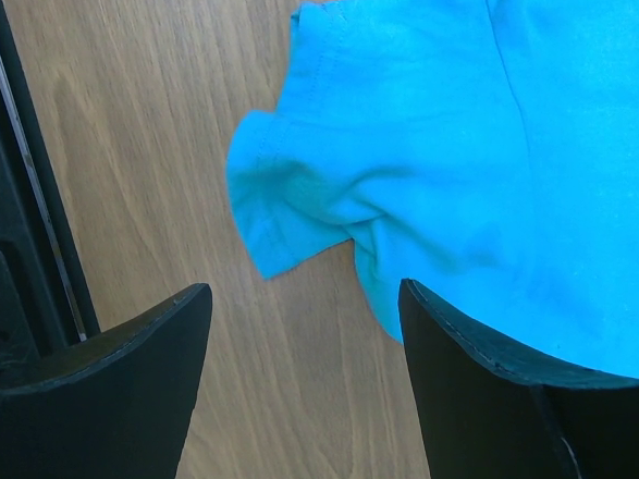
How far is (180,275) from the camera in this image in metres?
0.219

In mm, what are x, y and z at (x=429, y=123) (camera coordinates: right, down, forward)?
(48, -51, 187)

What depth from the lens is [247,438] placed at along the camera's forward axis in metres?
0.242

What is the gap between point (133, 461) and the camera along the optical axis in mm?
88

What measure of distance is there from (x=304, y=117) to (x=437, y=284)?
100 millimetres

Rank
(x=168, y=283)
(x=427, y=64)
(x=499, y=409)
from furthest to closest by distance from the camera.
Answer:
1. (x=168, y=283)
2. (x=427, y=64)
3. (x=499, y=409)

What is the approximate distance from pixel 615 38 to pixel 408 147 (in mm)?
97

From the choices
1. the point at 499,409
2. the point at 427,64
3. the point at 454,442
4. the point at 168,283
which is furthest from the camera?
the point at 168,283

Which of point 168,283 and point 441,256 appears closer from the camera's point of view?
point 441,256

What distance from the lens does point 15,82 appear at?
0.646 ft

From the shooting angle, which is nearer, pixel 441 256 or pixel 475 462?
pixel 475 462

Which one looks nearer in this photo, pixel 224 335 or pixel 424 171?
pixel 424 171

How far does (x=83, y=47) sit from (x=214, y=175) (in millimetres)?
82

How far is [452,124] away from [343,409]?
0.157 m

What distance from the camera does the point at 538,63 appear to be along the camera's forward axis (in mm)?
182

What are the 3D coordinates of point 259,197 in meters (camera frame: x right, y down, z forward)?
(-0.026, -0.019, 0.190)

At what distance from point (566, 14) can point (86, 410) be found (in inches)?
8.49

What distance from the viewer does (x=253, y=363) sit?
230 mm

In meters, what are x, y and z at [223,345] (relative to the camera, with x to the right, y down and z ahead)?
(-0.051, 0.056, 0.228)

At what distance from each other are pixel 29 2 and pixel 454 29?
0.616 feet

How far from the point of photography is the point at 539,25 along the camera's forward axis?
0.586ft

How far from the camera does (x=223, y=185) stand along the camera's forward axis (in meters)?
0.206

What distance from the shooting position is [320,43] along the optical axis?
0.180 metres
